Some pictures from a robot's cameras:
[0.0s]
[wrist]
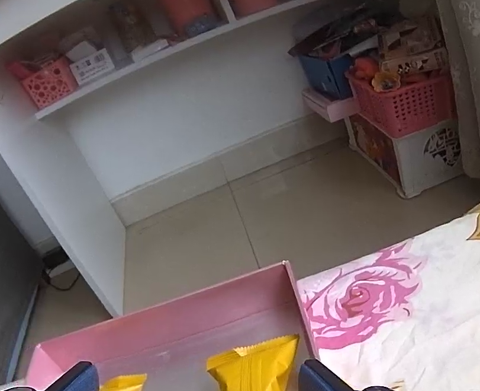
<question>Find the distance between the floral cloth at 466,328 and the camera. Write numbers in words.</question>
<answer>Two hundred ninety-one millimetres.</answer>
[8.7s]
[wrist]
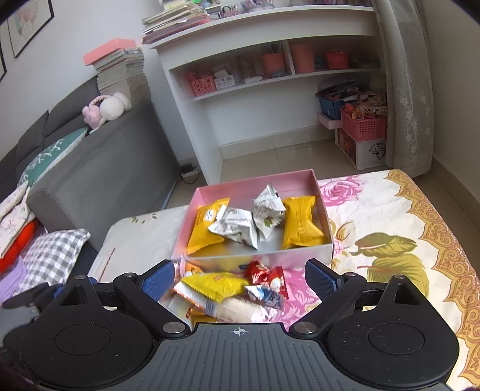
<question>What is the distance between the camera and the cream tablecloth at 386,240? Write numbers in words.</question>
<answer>Three hundred five millimetres.</answer>
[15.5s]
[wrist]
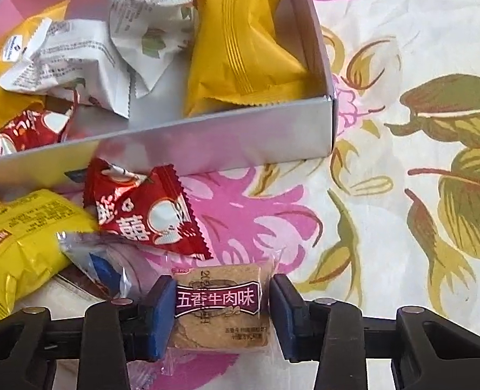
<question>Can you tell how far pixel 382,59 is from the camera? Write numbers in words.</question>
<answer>Two hundred twenty-three millimetres.</answer>
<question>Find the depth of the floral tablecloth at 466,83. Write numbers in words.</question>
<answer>Two hundred five millimetres.</answer>
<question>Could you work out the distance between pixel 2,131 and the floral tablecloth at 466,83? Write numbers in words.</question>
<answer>Two hundred eighty-one millimetres.</answer>
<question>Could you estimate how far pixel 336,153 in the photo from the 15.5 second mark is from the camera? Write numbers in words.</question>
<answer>Two hundred four millimetres.</answer>
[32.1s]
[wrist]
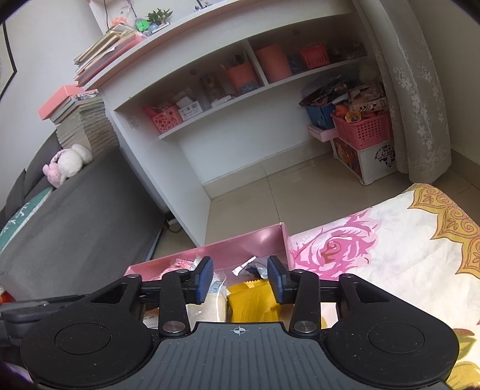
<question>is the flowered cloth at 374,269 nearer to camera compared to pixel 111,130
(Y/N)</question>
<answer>Y.</answer>
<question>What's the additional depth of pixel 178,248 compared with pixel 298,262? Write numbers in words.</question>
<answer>Seven hundred nine millimetres.</answer>
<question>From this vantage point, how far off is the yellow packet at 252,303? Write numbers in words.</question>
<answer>One hundred eighty-three millimetres.</answer>
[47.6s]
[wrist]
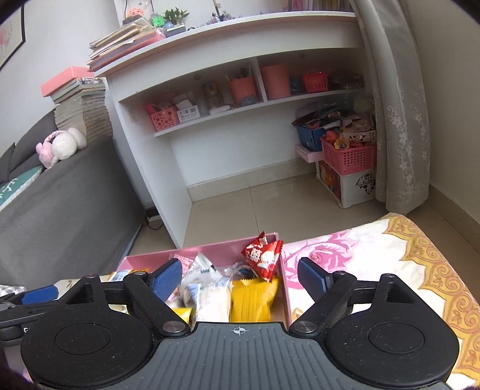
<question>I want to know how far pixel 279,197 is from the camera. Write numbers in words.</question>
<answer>One thousand seventy-one millimetres.</answer>
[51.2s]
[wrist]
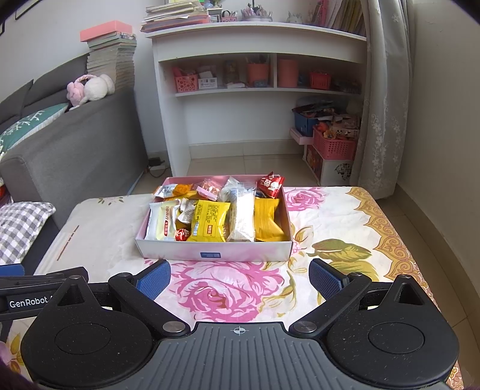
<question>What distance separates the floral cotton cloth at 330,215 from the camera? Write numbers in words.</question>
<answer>Four hundred twenty-eight millimetres.</answer>
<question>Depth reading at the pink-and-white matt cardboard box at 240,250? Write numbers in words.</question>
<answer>Three hundred thirty-two millimetres.</answer>
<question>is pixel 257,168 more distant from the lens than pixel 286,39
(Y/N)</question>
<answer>Y.</answer>
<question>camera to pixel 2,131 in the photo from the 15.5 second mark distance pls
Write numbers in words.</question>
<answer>Two hundred fifteen millimetres.</answer>
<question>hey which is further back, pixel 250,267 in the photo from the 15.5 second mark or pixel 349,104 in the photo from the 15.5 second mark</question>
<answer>Pixel 349,104 in the photo from the 15.5 second mark.</answer>
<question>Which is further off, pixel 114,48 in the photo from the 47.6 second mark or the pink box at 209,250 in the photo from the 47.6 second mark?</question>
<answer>Pixel 114,48 in the photo from the 47.6 second mark.</answer>
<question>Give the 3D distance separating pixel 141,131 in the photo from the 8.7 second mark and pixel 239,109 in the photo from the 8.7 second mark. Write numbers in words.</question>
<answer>Five hundred fifty-two millimetres.</answer>
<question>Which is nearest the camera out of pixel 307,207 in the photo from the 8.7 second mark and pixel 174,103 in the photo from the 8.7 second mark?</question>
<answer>Pixel 307,207 in the photo from the 8.7 second mark.</answer>
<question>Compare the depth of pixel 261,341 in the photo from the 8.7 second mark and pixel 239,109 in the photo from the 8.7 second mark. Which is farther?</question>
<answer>Pixel 239,109 in the photo from the 8.7 second mark.</answer>
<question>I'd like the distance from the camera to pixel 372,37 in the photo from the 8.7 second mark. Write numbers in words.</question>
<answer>Six hundred ninety-eight millimetres.</answer>
